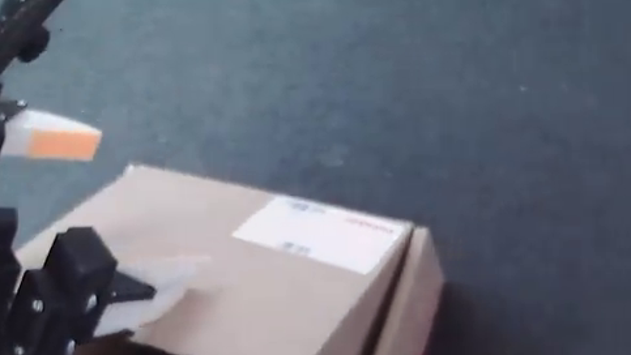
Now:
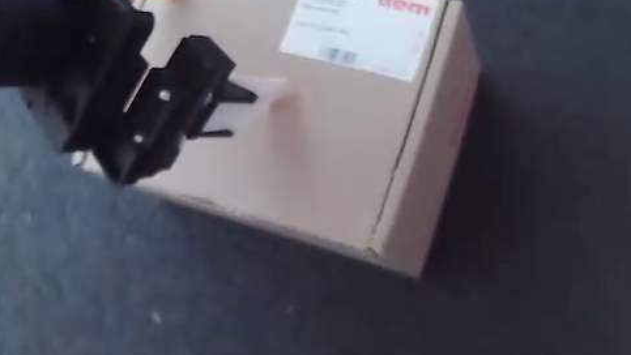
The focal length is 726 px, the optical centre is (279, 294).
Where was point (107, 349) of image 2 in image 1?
out of view
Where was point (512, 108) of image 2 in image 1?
[475, 315]
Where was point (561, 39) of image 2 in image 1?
[527, 238]
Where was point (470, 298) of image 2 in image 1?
out of view
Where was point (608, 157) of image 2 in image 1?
out of view
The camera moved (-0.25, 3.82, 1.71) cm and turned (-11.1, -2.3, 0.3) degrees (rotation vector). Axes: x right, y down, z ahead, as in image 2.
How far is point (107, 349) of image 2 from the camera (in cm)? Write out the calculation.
Same point in image 1: out of view, so can't triangulate
Depth by eye ≈ 44.5 cm
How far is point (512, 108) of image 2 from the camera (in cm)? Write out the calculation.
Same point in image 1: (475, 315)
Lens distortion: too large to triangulate
Depth by eye ≈ 37.1 cm
